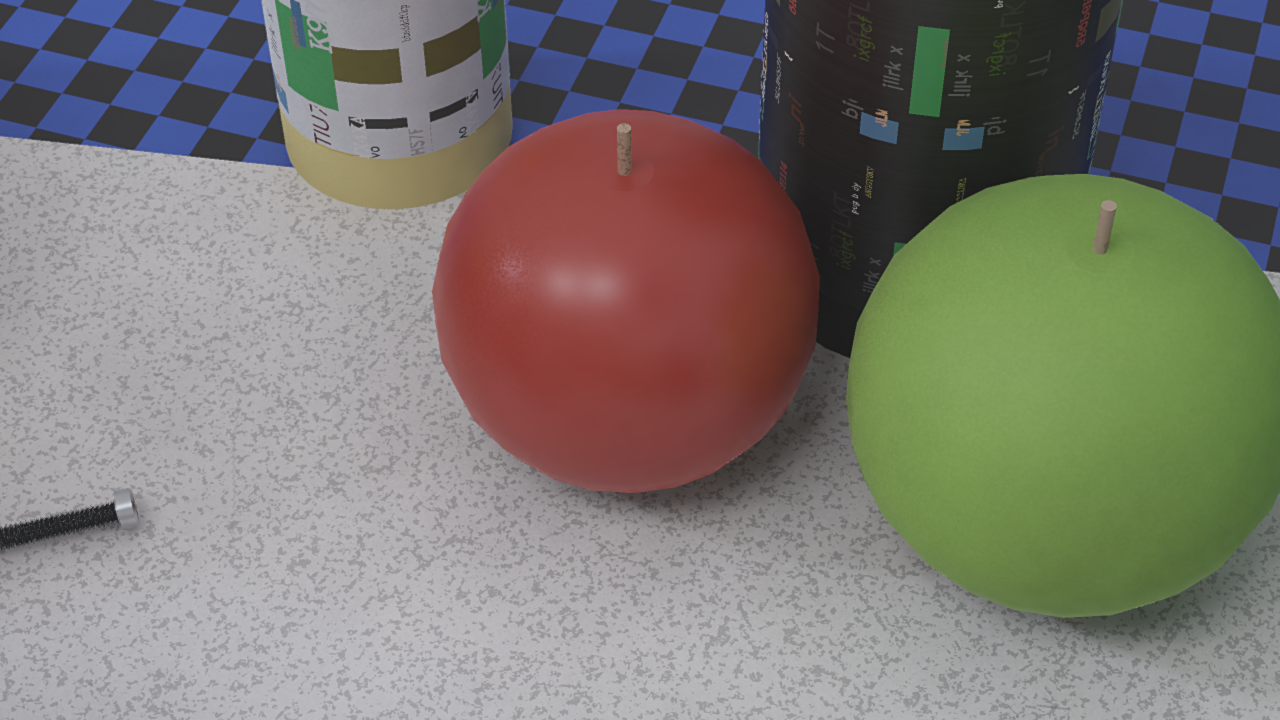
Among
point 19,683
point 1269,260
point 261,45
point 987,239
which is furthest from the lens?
point 261,45

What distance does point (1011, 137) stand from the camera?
1.365 feet

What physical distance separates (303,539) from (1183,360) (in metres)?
0.168

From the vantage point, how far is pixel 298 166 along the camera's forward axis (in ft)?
1.637

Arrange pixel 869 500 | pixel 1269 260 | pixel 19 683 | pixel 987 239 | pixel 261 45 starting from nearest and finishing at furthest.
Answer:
1. pixel 987 239
2. pixel 19 683
3. pixel 869 500
4. pixel 1269 260
5. pixel 261 45

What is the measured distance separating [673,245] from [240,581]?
0.348ft

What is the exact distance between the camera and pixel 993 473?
14.79 inches

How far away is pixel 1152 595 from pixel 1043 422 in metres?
0.043

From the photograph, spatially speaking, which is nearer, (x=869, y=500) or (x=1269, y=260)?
(x=869, y=500)

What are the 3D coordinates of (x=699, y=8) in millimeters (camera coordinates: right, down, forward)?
(14, -83, 540)

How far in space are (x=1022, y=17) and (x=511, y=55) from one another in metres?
0.165

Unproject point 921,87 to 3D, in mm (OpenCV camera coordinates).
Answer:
(50, -48, 406)

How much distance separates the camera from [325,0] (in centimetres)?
45.2

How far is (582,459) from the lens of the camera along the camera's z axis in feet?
1.340

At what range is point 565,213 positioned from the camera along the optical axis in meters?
0.399

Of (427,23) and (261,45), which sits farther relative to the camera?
(261,45)

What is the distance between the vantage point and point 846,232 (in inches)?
17.28

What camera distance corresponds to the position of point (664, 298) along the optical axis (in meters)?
0.394

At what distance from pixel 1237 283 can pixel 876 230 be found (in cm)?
7.6

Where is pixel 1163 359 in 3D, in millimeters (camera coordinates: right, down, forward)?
(85, 0, 371)

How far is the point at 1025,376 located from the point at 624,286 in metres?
0.071

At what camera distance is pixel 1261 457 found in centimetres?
38.1
